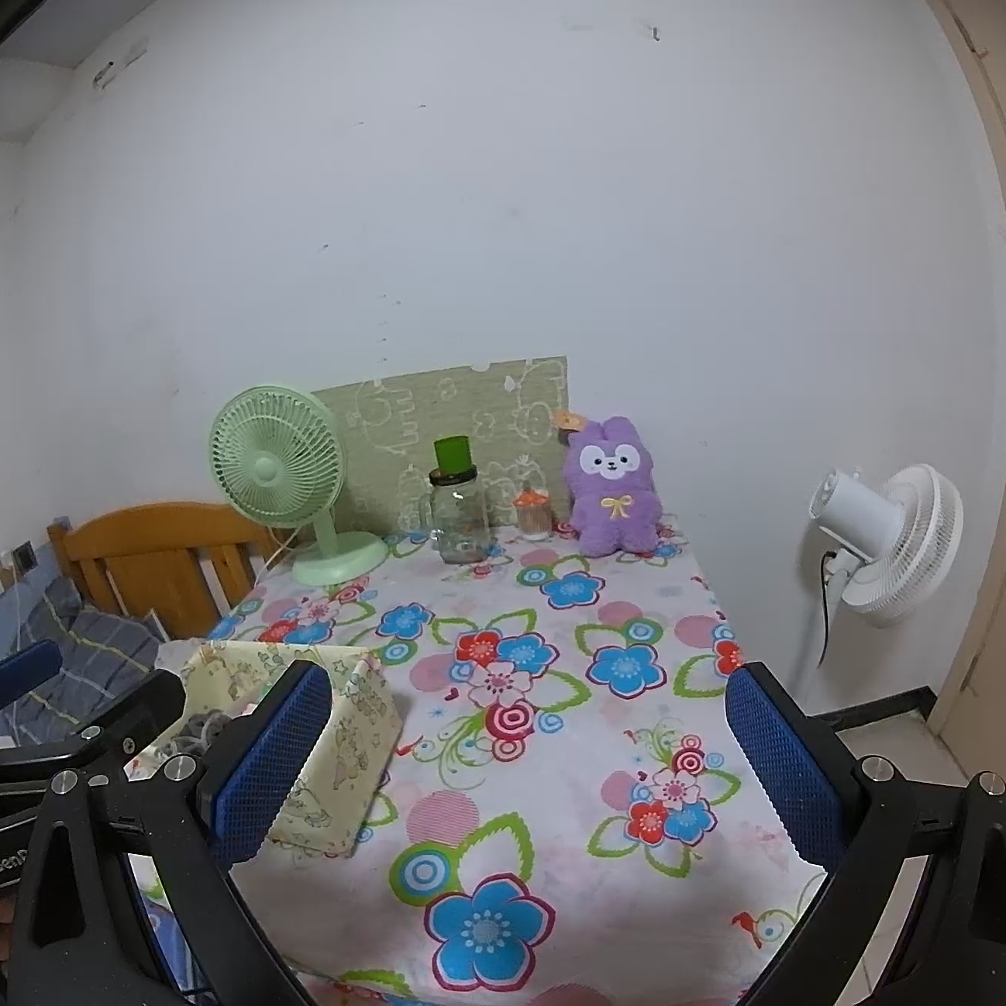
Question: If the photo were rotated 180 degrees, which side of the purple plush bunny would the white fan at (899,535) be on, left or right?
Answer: Left

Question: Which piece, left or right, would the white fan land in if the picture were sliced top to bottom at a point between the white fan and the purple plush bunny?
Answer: Right

